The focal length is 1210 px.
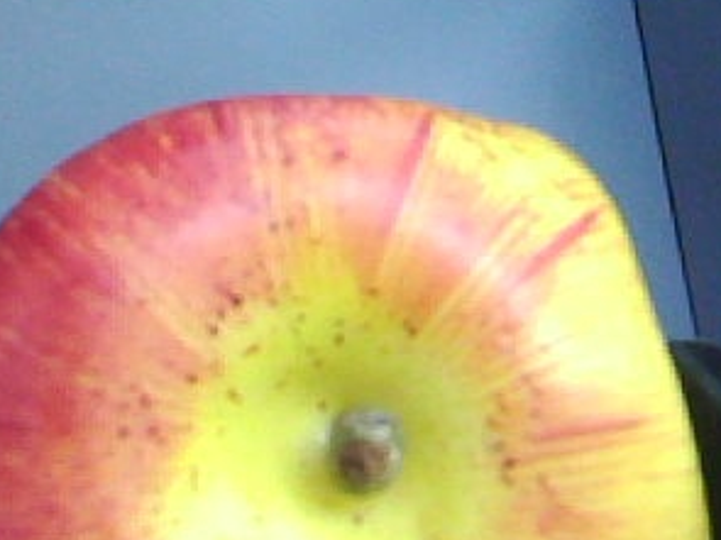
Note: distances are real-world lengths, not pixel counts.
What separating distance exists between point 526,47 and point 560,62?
0.041 metres

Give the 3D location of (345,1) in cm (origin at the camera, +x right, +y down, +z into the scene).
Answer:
(-1.6, -30.9, 136.4)

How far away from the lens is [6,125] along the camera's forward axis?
1.289 m

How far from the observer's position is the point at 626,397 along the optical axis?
10.5 cm

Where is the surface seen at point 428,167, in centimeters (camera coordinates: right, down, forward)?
(0.6, -0.9, 10.8)

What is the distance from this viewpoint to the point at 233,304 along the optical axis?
102mm

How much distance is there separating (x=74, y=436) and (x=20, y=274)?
0.015 meters

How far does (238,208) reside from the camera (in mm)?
103

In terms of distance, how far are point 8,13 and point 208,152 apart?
1.340 metres

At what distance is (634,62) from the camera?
1.327 m

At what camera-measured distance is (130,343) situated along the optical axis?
10.0cm

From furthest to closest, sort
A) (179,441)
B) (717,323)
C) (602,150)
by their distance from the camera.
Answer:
(602,150), (717,323), (179,441)

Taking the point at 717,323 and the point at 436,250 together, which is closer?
the point at 436,250

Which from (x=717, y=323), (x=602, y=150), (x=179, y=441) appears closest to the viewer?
(x=179, y=441)

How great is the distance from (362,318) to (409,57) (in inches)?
49.16

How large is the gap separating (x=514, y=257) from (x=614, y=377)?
0.51 inches

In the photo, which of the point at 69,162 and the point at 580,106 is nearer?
the point at 69,162

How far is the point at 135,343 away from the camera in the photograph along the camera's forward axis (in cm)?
10.0

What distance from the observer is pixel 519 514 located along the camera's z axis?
10.1 cm

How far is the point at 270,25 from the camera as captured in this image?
4.423 feet

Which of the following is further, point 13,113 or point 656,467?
point 13,113

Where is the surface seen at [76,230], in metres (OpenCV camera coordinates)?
(-0.024, -0.003, 0.103)

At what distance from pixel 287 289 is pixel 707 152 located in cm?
107.9
